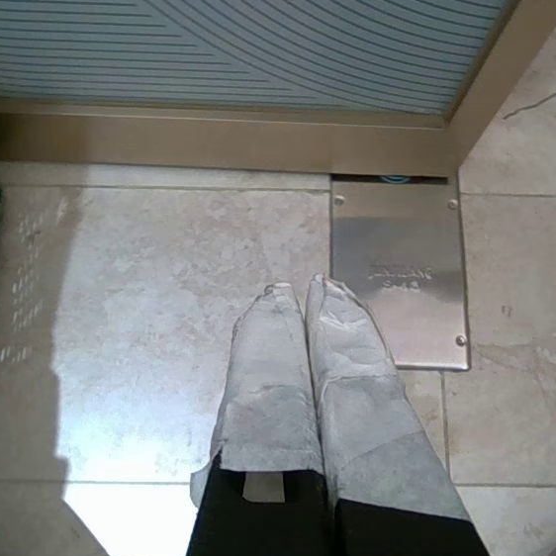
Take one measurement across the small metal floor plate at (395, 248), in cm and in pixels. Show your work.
Physical span: about 22.3 cm
Opposite edges: (391, 176), (404, 368)
Span in the image = sqrt((404 - 391)^2 + (368 - 176)^2) = 192 px
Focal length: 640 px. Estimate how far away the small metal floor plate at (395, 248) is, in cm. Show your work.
Distance = focal length * physical span / span in the image = 640 * 22.3 / 192 = 74.3 cm
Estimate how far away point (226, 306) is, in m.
0.701
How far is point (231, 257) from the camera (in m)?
0.711
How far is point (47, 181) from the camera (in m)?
0.723
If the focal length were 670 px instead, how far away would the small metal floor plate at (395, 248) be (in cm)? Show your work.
Distance = focal length * physical span / span in the image = 670 * 22.3 / 192 = 77.8 cm
